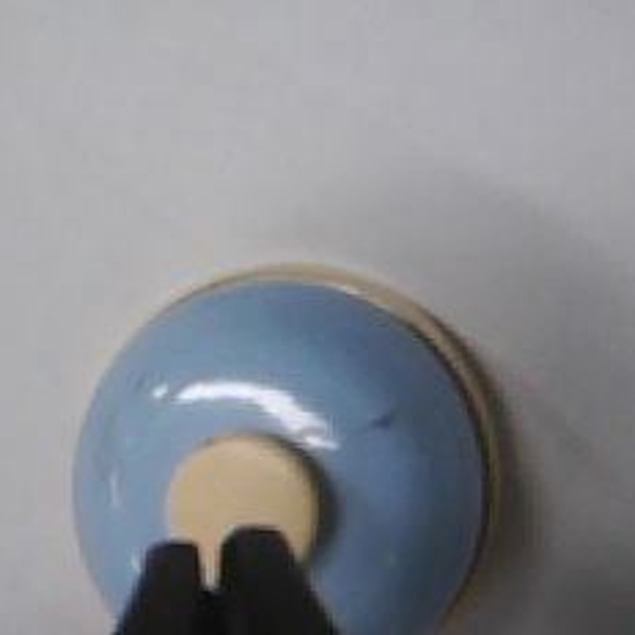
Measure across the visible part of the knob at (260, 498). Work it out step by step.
Actual size ≈ 2.0 cm
Endpoints: (168, 522), (317, 484)
Size in the image = √((317 - 168)² + (522 - 484)²) = 154 px
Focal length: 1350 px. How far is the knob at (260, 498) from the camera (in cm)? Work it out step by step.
Distance = focal length × actual size / size in the image = 1350 × 2.0 / 154 = 17.5 cm
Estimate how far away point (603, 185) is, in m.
0.207
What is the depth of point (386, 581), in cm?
18.2
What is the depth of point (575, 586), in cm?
20.6
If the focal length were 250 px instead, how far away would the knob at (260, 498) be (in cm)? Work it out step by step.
Distance = focal length × actual size / size in the image = 250 × 2.0 / 154 = 3.2 cm
